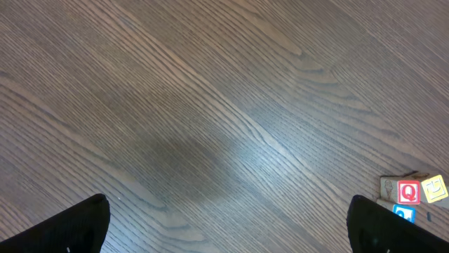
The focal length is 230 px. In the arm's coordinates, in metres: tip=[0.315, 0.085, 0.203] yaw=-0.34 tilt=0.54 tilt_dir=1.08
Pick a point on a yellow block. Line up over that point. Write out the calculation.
Yellow block: pixel (433, 187)
Going straight down, the gripper lands at: (210, 164)
Offset right in the picture ≈ 0.292 m
Offset up in the picture ≈ -0.026 m
Picture right, in the arm's axes = (cos(yaw), sin(yaw)) = (cos(-0.34), sin(-0.34)) = (0.943, -0.333)
Picture up, in the arm's axes = (-sin(yaw), cos(yaw)) = (0.333, 0.943)
Move = offset right × picture right + offset up × picture up = 0.292 × (0.943, -0.333) + (-0.026) × (0.333, 0.943) = (0.267, -0.122) m
Target = tip + move = (0.315, 0.085) + (0.267, -0.122) = (0.582, -0.037) m
Length of the move = √(0.267² + (-0.122)²) = 0.294 m
Already lined up (within 0.02 m)? 0.294 ≥ 0.02, so no
